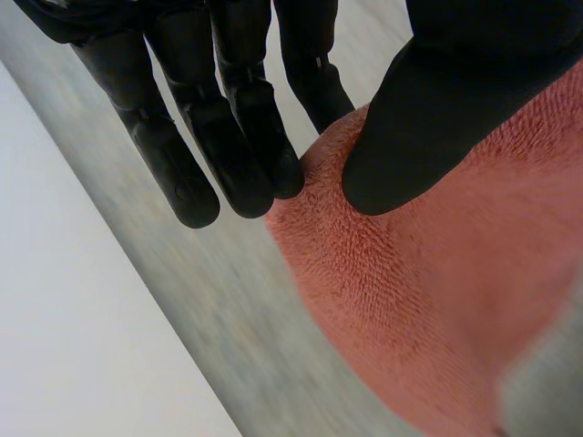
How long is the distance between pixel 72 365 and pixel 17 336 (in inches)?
3.20

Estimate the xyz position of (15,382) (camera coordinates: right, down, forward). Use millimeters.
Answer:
(-349, 204, 448)

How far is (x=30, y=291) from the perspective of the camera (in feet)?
1.65

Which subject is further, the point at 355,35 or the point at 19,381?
the point at 355,35

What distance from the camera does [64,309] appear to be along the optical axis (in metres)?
0.51

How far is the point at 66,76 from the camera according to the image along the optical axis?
2.167ft

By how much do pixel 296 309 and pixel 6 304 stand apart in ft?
1.31

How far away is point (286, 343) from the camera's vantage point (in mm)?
504

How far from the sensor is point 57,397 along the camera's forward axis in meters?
0.45

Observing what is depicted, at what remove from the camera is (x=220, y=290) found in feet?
1.74

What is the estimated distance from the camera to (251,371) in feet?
1.65

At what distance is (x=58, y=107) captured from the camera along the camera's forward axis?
648 mm

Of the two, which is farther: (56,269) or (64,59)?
(64,59)

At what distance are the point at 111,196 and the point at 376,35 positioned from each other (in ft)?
1.67

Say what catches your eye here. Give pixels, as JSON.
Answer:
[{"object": "orange towel", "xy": [410, 300]}]

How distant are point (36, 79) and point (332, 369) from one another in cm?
74.0

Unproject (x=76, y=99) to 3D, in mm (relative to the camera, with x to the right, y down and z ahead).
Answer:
(-394, -222, 646)

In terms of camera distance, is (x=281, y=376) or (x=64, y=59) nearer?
(x=281, y=376)
